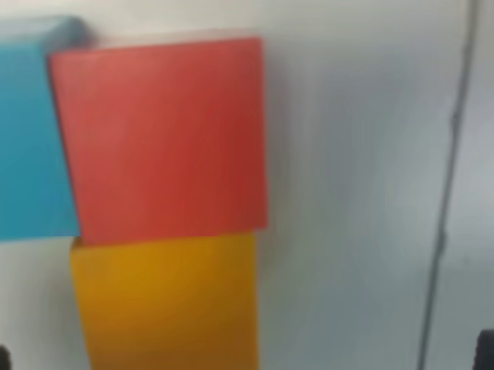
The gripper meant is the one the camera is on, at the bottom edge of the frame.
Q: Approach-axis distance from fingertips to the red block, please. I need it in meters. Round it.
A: 0.01
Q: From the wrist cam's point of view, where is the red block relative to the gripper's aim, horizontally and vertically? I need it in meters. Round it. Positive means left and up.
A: [0.01, 0.05]
